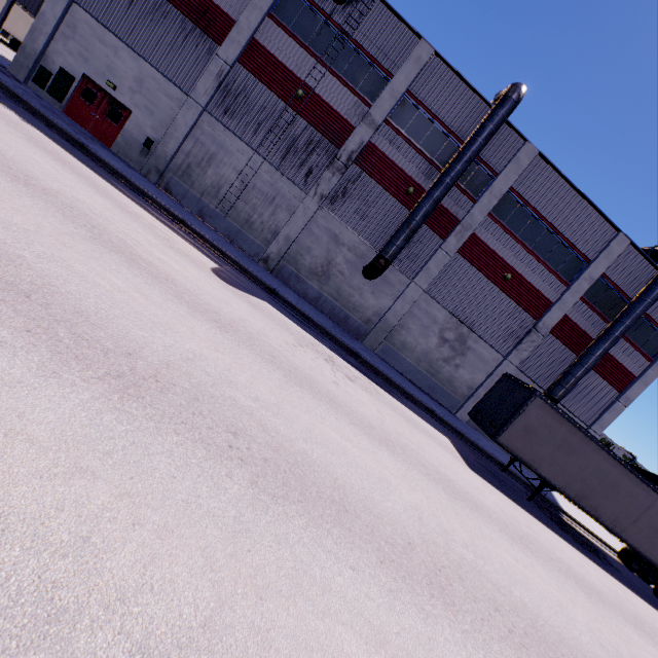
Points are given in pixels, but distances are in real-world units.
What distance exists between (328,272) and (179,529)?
17.9m

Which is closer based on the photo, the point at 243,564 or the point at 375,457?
the point at 243,564

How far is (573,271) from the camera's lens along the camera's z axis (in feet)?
67.2

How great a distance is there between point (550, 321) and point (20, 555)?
24586 mm

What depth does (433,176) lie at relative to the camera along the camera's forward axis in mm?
19031

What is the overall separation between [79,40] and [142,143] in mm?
5601

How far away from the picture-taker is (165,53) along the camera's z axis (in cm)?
1745

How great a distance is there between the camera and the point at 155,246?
371 inches

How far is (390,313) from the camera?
2031cm

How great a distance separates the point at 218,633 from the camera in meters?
2.36

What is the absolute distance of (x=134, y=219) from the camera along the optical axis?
1030cm

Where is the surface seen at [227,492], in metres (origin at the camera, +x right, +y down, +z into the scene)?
(-1.08, 1.75, 3.52)

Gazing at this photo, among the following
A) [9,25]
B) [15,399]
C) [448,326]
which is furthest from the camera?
[9,25]

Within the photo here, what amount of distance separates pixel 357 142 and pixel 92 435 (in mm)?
19492

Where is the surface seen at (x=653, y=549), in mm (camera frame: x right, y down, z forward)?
(14920, 10144, 15133)

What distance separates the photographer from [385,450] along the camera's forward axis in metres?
7.87

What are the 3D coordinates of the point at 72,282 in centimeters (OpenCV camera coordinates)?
(-385, -70, 494)

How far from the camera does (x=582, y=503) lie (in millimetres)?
14719

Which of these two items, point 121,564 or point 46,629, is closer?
point 46,629

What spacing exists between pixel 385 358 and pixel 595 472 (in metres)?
11.4

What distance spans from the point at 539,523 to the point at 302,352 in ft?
36.7

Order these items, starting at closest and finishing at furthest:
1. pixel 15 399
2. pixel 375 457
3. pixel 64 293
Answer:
pixel 15 399, pixel 64 293, pixel 375 457

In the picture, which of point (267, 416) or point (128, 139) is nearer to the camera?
point (267, 416)
